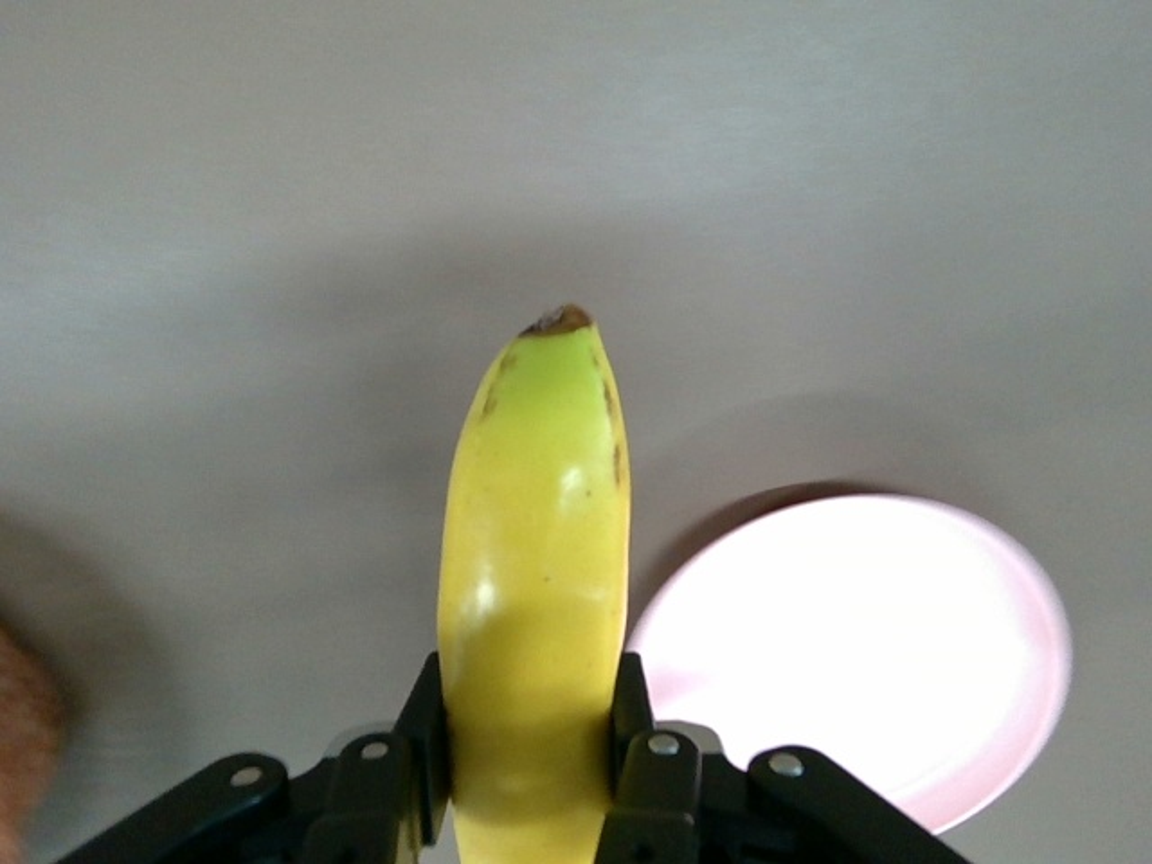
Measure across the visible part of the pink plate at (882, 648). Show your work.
Real size ≈ 18.7 cm
Opposite edges: (673, 575), (1060, 711)
Size in pixels = √((1060 - 673)² + (711 - 575)²) = 410 px
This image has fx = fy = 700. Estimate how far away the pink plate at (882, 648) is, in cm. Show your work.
Distance from the camera = focal length × real size / size in pixels = 700 × 18.7 / 410 = 31.9 cm
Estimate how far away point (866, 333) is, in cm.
28.8
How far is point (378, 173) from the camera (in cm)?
27.4
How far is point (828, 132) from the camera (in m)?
0.26
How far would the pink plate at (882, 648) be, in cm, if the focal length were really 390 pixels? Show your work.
Distance from the camera = focal length × real size / size in pixels = 390 × 18.7 / 410 = 17.8 cm
